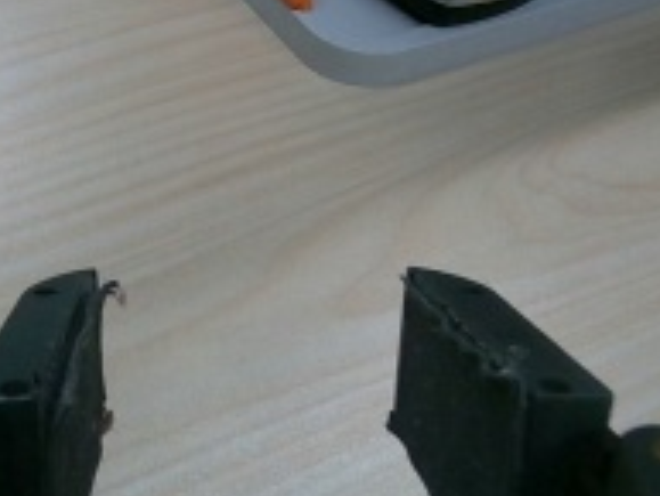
Operator: Give me the range from the camera to the point at (220, 347). Answer in centimeters. Answer in JSON.
Robot: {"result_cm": 17}
Operator: How far back from the lens is the point at (5, 213) in centimeters? Answer in JSON.
Robot: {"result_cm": 18}
Operator: Where along the depth axis is the point at (200, 268), counting from the camera in centimeters? Answer in JSON.
Robot: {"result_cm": 18}
Operator: how far away is the point at (555, 87) from the camera in this shot
Answer in centimeters. Answer in JSON.
Robot: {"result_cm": 26}
Operator: From the point at (316, 289), how far is the point at (497, 388) in centimeters? Answer in JSON.
Robot: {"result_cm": 11}
Operator: Quick one: depth of the point at (634, 104) in centimeters? Answer in JSON.
Robot: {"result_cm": 26}
